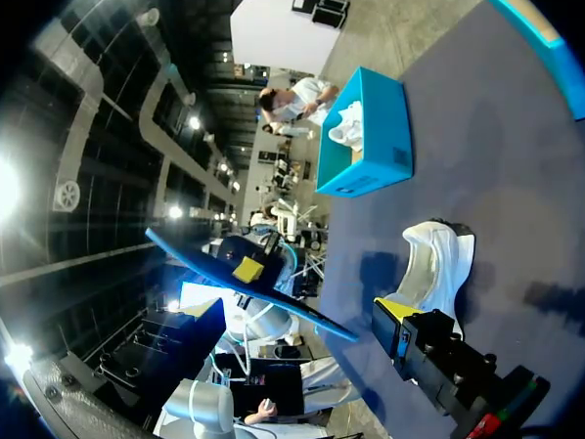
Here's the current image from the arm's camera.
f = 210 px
Depth estimate for the shoe located at (437,259), please.
0.23m
Determine the distance from the spot at pixel (442,264) to the shoe located at (437,259).
0.01m
Estimate the camera's range to the spot at pixel (277,224).
3.66m
Of the spot at pixel (437,196) and the spot at pixel (157,301), which has the smaller depth?
The spot at pixel (437,196)
Estimate how far from the lens the spot at pixel (334,186) is.
0.63m
Estimate the distance from the camera to the spot at pixel (442,264).
0.23m
What depth does the camera see the spot at pixel (150,105) at?
3.92m
